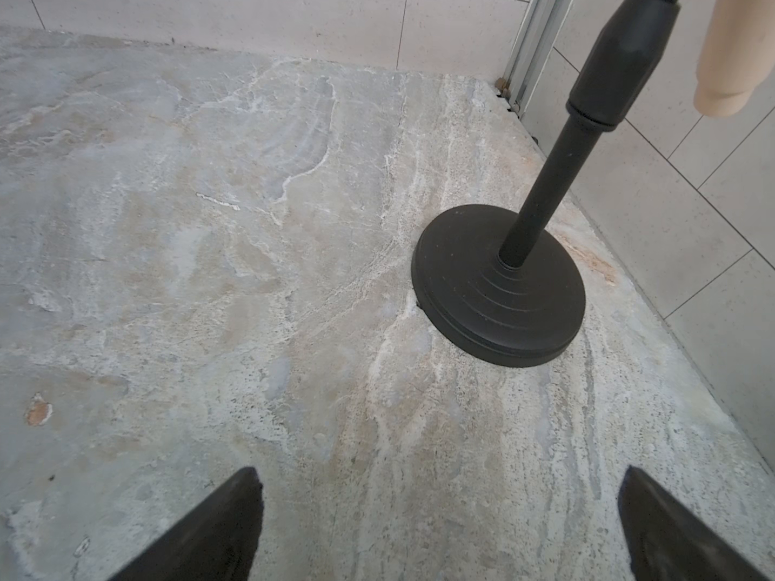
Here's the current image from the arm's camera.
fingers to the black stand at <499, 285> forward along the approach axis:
0.141m
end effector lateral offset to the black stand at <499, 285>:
Right: 0.039m
